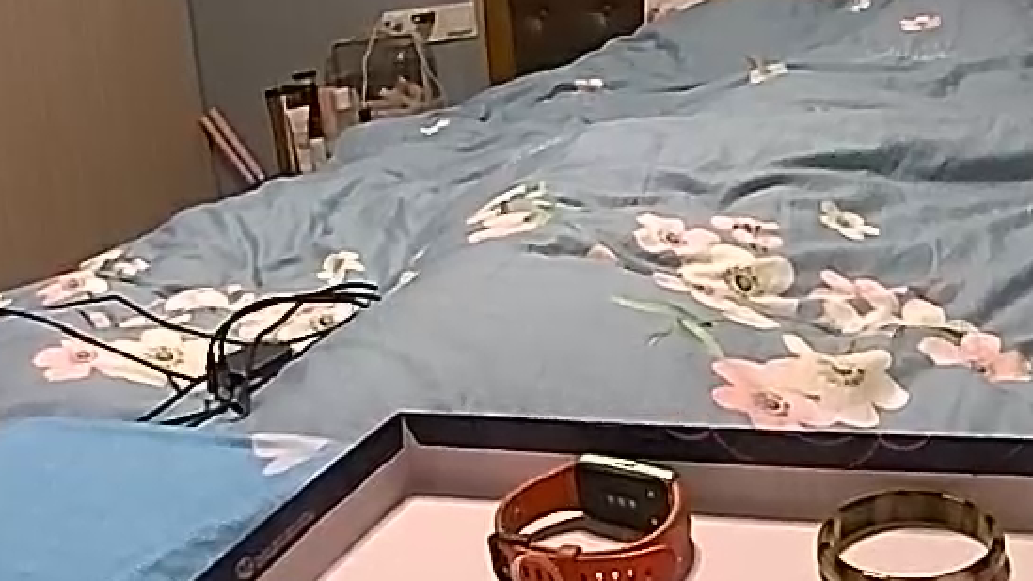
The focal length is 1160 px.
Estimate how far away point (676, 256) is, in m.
0.906
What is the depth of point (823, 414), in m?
0.691
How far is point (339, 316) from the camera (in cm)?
100.4
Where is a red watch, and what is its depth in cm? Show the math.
Position in the image: (618, 497)
Edges: (491, 540), (691, 522)
Size in pixels = sqrt((691 - 491)^2 + (540 - 522)^2) = 201 px
True size ≈ 6.6 cm
Distance from the camera = focal length * true size / size in pixels = 1160 * 6.6 / 201 = 38.1 cm
